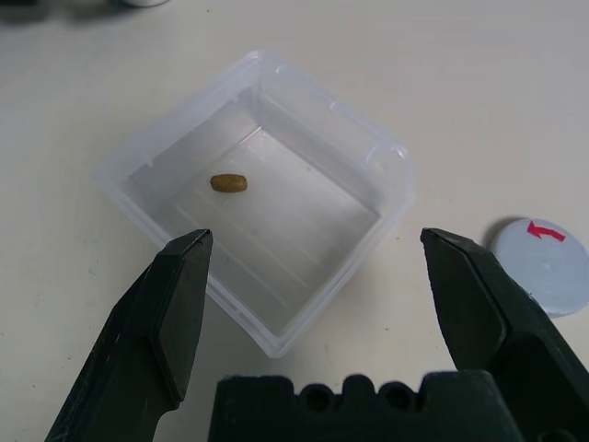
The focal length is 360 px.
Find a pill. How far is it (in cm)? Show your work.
Pixel: (228, 182)
Edges: (210, 183), (247, 183)
Apparent size = 247 − 210 = 37 px
True size ≈ 2.0 cm
Distance = focal length × true size / apparent size = 360 × 2.0 / 37 = 19.5 cm
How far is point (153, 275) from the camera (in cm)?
9.6
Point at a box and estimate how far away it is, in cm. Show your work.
Pixel: (368, 161)
Edges: (185, 102), (354, 271)
Apparent size = √((354 − 185)² + (271 − 102)²) = 239 px
True size ≈ 12.3 cm
Distance = focal length × true size / apparent size = 360 × 12.3 / 239 = 18.5 cm
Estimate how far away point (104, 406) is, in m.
0.07
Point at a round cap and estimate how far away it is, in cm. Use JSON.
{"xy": [543, 267], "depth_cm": 17.9}
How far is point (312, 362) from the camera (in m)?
0.16
